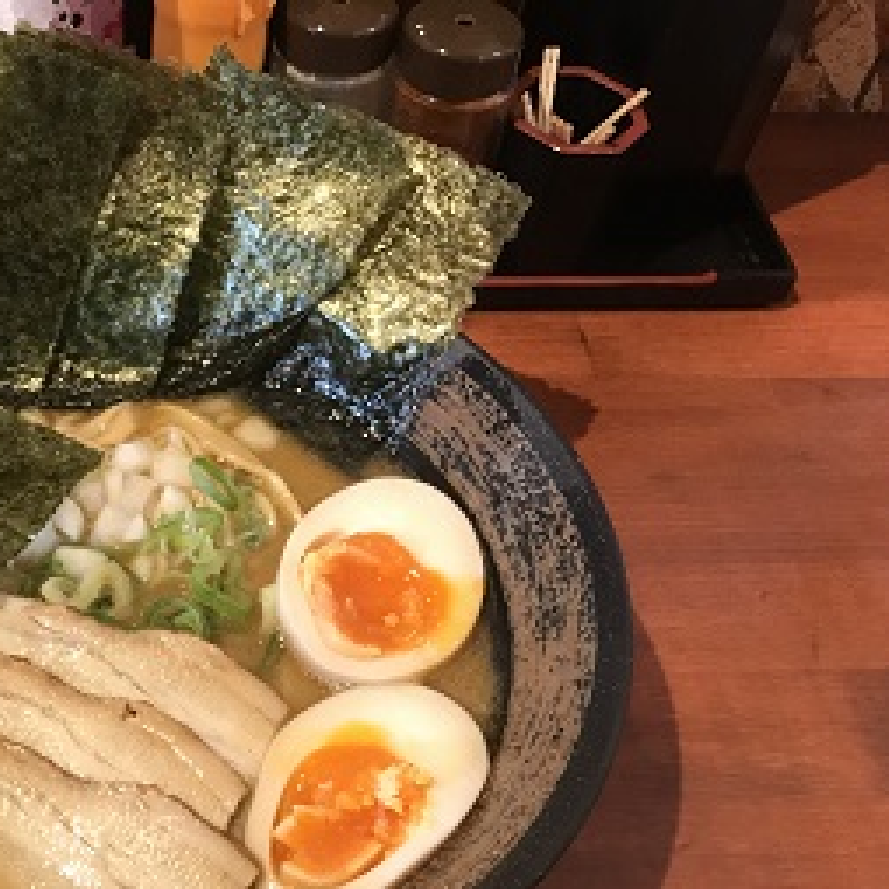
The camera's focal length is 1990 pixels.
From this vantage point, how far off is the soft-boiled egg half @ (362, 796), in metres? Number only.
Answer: 0.446
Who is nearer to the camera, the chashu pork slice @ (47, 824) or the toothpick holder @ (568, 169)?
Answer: chashu pork slice
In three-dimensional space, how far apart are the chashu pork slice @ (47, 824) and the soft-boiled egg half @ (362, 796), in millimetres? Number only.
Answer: 71
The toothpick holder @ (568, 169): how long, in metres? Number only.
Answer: 0.059
